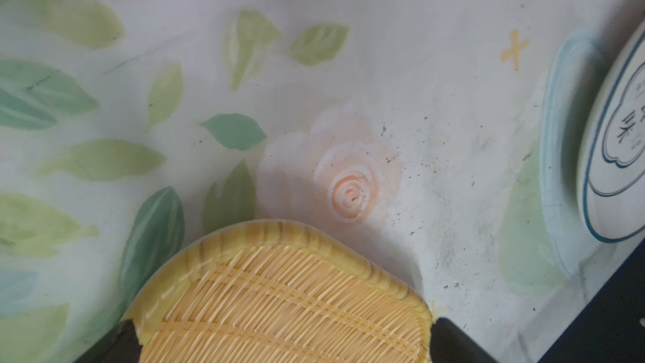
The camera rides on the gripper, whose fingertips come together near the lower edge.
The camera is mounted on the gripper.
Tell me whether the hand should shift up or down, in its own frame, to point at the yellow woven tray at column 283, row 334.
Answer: down
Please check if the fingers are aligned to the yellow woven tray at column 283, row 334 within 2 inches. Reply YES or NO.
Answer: NO
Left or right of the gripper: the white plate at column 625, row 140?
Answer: right
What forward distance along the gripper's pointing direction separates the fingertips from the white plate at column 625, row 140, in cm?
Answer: 17.1 centimeters
